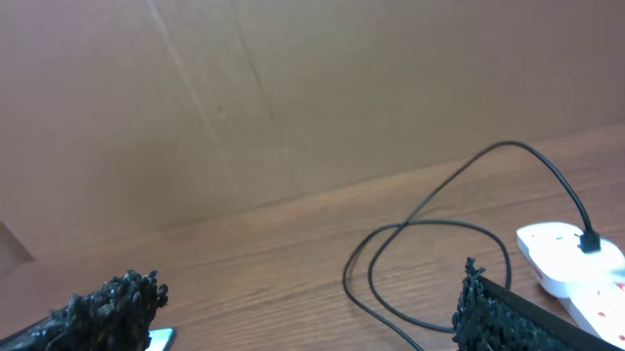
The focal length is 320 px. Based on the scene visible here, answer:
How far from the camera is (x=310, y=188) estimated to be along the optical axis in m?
0.697

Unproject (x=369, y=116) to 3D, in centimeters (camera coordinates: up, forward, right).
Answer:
(11.1, 61.0, 11.5)

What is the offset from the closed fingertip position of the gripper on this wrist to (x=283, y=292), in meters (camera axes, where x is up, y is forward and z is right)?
(-0.140, 0.373, -0.038)

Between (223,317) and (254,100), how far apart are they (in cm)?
38.9

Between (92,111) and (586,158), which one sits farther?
(92,111)

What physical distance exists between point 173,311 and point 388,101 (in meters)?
0.521

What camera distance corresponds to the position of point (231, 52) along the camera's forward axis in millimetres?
585

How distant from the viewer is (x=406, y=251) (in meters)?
0.457

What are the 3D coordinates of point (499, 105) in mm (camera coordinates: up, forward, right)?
(124, 572, 345)

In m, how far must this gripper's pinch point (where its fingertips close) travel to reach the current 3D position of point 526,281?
0.368

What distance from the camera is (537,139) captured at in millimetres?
589

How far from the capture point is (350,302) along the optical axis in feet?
1.352

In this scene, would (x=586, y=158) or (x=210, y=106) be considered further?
(x=210, y=106)

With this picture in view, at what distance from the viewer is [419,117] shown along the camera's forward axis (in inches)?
23.55

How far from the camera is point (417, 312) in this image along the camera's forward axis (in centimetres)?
36.8

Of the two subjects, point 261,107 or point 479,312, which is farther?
point 261,107

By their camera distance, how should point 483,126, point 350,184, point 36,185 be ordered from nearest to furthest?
point 483,126 → point 350,184 → point 36,185

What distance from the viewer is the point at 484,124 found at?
590mm

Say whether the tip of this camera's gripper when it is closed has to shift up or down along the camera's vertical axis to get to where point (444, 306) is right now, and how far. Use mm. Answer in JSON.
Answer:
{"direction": "down", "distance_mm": 118}

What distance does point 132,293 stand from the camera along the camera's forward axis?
8.2cm

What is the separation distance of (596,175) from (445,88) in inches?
10.19

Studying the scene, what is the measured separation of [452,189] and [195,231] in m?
0.555

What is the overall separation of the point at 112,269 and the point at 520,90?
0.903m

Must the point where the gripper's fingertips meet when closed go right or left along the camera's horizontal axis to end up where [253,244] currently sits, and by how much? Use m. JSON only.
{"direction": "left", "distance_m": 0.107}

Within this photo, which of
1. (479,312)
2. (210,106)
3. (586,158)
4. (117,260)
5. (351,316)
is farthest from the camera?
(117,260)

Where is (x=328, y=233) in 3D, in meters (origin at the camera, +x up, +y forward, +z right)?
(-0.104, 0.556, 0.033)

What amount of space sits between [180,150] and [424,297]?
1.841 feet
